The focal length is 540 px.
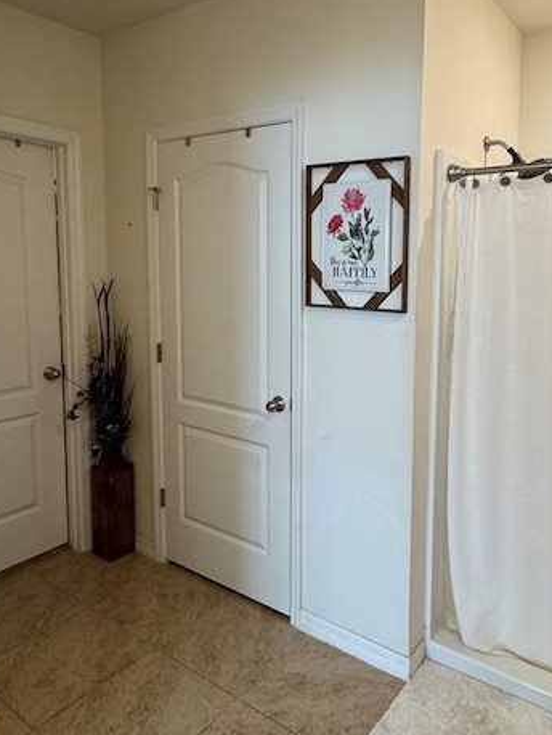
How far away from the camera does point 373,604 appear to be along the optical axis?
6.80 ft

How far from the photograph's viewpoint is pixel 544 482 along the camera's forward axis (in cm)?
177

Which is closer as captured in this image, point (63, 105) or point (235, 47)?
point (235, 47)

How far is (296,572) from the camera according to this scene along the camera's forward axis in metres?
2.32

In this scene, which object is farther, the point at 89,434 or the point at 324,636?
the point at 89,434

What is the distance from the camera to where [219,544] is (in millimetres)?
2645

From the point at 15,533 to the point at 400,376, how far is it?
209 centimetres

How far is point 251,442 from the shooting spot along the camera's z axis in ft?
7.96

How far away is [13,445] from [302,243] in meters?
1.76

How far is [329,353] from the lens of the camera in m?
2.04

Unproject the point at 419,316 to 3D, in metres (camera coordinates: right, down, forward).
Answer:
(0.51, -0.18, 1.82)

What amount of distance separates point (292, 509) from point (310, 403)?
0.46m

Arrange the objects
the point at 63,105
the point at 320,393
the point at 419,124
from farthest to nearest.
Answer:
1. the point at 63,105
2. the point at 320,393
3. the point at 419,124

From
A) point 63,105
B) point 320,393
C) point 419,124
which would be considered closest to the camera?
point 419,124

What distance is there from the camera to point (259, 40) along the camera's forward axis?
2.04 metres

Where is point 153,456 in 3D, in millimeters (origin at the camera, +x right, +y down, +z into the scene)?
(-568, 417, 2848)

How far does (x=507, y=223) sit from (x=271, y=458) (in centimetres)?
135

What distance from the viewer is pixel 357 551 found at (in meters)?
2.09

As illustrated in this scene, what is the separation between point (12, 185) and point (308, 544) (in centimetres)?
208

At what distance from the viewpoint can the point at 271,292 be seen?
2215mm

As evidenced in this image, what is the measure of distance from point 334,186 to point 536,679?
6.16 feet

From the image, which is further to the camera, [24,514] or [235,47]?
[24,514]

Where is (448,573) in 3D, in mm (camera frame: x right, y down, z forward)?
(700, 807, 2139)
